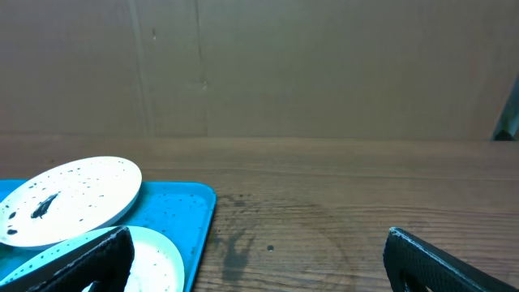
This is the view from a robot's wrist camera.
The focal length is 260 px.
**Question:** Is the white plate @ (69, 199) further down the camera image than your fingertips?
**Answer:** No.

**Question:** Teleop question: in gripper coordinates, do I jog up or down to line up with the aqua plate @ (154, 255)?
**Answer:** In the gripper's frame, pointing straight at the aqua plate @ (154, 255) requires the gripper to move down.

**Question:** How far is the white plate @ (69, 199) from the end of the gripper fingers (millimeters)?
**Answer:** I'd put it at 418 millimeters.

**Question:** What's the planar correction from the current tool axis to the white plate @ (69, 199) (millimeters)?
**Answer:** It's 288 millimeters to the left and 169 millimeters down.

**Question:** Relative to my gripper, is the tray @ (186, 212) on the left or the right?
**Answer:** Going by the photo, left.

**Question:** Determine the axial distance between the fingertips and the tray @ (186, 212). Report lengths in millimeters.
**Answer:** I'd say 236 millimeters.

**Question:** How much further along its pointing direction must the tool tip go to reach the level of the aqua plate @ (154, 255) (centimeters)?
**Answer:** 15.3 centimeters or so.

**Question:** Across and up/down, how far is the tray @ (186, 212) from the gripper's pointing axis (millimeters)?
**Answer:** To center the tray @ (186, 212) on the tool axis, the gripper moves 104 millimeters to the left and 178 millimeters down.

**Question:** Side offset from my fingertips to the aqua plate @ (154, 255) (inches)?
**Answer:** Roughly 4.8 inches to the left.

